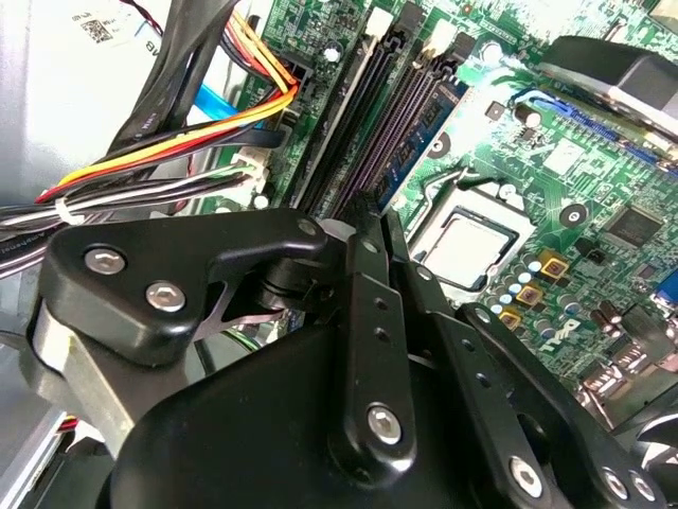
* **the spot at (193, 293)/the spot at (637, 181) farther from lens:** the spot at (637, 181)
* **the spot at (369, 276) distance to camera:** 11.0 cm
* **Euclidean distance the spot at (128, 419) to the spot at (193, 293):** 2.3 cm
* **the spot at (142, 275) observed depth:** 7.5 cm
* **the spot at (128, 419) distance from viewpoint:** 6.3 cm
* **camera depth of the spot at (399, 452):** 6.3 cm
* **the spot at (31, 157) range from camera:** 20.1 cm
